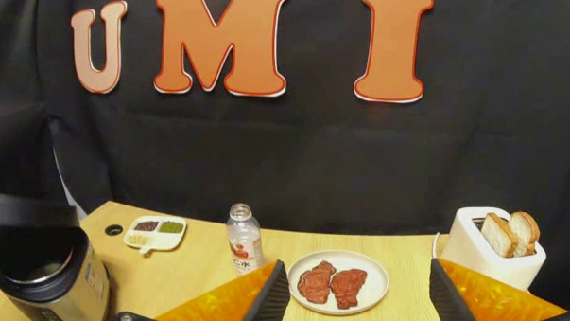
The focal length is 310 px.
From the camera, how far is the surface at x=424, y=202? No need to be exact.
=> That's 71 centimetres.
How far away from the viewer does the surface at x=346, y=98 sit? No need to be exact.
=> Estimated at 65 centimetres.
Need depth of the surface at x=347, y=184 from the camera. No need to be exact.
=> Around 73 centimetres.
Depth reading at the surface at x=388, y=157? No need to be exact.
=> Approximately 68 centimetres.
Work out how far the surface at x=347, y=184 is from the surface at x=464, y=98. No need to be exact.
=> I'd say 37 centimetres.
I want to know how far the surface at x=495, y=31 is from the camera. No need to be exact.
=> I'd say 50 centimetres.
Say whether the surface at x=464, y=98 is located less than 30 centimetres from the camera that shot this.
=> no
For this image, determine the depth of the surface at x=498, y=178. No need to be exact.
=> Depth: 64 centimetres.
